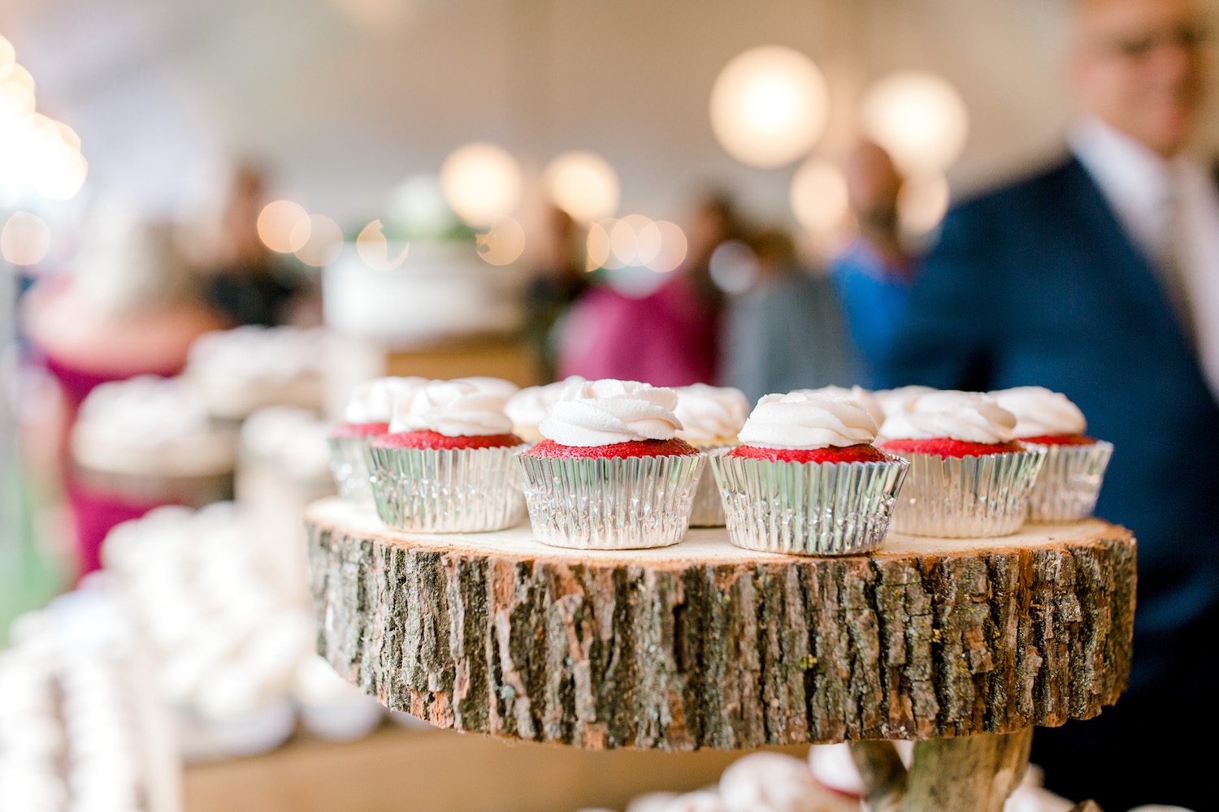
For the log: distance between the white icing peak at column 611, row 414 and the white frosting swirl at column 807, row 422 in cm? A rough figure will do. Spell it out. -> seven centimetres
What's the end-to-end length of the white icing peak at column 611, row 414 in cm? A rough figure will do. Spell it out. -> five centimetres
